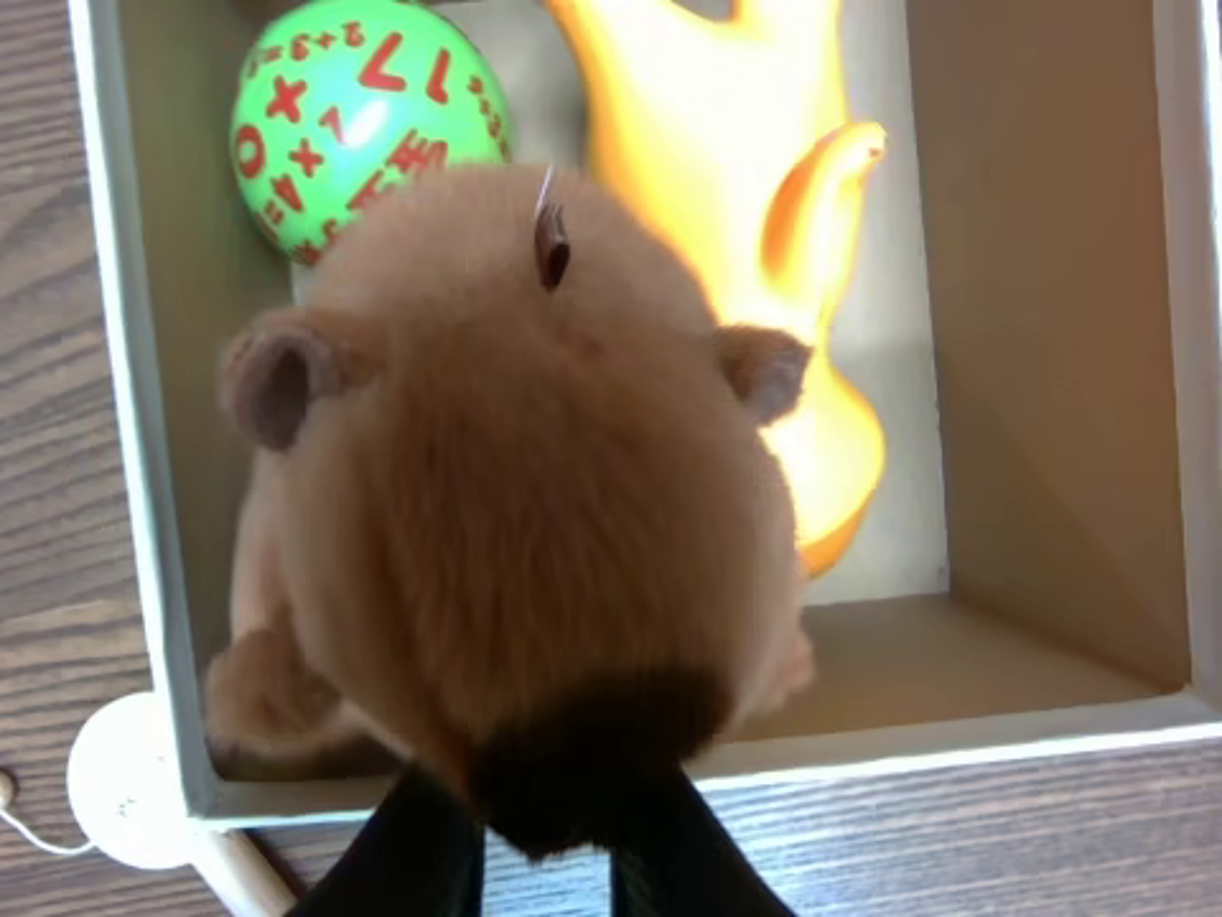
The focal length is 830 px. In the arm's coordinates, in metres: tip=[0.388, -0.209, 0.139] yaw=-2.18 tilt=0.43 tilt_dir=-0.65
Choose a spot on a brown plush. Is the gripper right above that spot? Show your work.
Brown plush: at (518, 574)
Going straight down, the gripper lands at: (545, 753)
Error right in the image ≈ -0.002 m
Error up in the image ≈ 0.024 m
Image right, in the arm's axes = (cos(yaw), sin(yaw)) = (cos(-2.18), sin(-2.18)) = (-0.572, -0.820)
Image up, in the arm's axes = (-sin(yaw), cos(yaw)) = (0.820, -0.572)
Move = error right · image right + error up · image up = -0.002 · (-0.572, -0.820) + 0.024 · (0.820, -0.572) = (0.021, -0.012) m
Target = tip + move = (0.388, -0.209) + (0.021, -0.012) = (0.409, -0.221) m
Distance to move = √(0.021² + (-0.012)²) = 0.024 m
Lined up (within 0.02 m)? 0.024 ≥ 0.02, so no
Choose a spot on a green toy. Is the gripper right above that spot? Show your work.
Green toy: at (372, 100)
Going straight down, the gripper lands at: (545, 753)
Error right in the image ≈ -0.035 m
Error up in the image ≈ 0.106 m
Image right, in the arm's axes = (cos(yaw), sin(yaw)) = (cos(-2.18), sin(-2.18)) = (-0.572, -0.820)
Image up, in the arm's axes = (-sin(yaw), cos(yaw)) = (0.820, -0.572)
Move = error right · image right + error up · image up = -0.035 · (-0.572, -0.820) + 0.106 · (0.820, -0.572) = (0.107, -0.032) m
Target = tip + move = (0.388, -0.209) + (0.107, -0.032) = (0.495, -0.241) m
Distance to move = √(0.107² + (-0.032)²) = 0.112 m
Lined up (within 0.02 m)? 0.112 ≥ 0.02, so no
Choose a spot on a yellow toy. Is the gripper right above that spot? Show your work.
Yellow toy: at (734, 154)
Going straight down, the gripper lands at: (545, 753)
Error right in the image ≈ 0.040 m
Error up in the image ≈ 0.096 m
Image right, in the arm's axes = (cos(yaw), sin(yaw)) = (cos(-2.18), sin(-2.18)) = (-0.572, -0.820)
Image up, in the arm's axes = (-sin(yaw), cos(yaw)) = (0.820, -0.572)
Move = error right · image right + error up · image up = 0.040 · (-0.572, -0.820) + 0.096 · (0.820, -0.572) = (0.056, -0.088) m
Target = tip + move = (0.388, -0.209) + (0.056, -0.088) = (0.444, -0.297) m
Distance to move = √(0.056² + (-0.088)²) = 0.104 m
Lined up (within 0.02 m)? 0.104 ≥ 0.02, so no
